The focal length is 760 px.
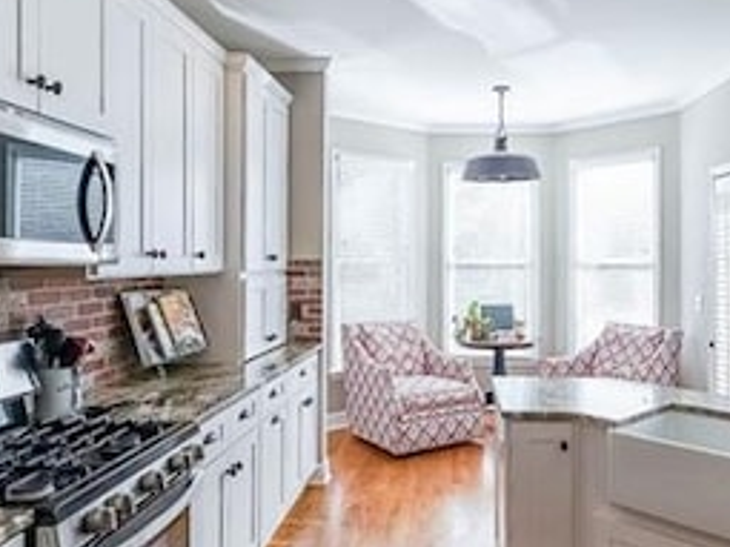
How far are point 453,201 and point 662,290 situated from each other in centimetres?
205

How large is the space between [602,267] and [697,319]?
1.21 metres

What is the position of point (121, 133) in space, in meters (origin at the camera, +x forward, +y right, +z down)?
(3.09, -0.89, -0.53)

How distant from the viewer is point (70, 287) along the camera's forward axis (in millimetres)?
3223

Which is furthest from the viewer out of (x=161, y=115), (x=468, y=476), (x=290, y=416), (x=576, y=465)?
(x=468, y=476)

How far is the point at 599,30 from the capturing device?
403 centimetres

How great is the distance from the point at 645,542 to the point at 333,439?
397cm

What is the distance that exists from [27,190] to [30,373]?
2.56 feet

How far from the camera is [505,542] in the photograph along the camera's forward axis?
9.08ft

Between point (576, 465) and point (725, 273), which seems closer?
point (576, 465)

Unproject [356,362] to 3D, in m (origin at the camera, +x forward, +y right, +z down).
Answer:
(5.99, -0.02, 0.70)

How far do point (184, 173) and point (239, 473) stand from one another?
1.41m

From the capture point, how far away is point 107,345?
11.6ft

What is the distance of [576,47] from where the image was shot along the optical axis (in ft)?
14.3

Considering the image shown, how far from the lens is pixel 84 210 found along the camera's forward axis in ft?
7.94

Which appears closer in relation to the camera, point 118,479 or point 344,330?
point 118,479

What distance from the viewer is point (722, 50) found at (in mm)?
4301

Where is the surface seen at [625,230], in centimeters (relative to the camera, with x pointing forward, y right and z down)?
(638, 230, -37)

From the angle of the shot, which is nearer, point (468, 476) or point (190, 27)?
point (190, 27)

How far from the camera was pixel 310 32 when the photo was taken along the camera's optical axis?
4347 mm

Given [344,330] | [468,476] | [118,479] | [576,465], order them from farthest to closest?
[344,330]
[468,476]
[576,465]
[118,479]

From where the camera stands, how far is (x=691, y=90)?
210 inches

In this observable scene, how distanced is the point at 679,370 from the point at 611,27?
9.60 feet
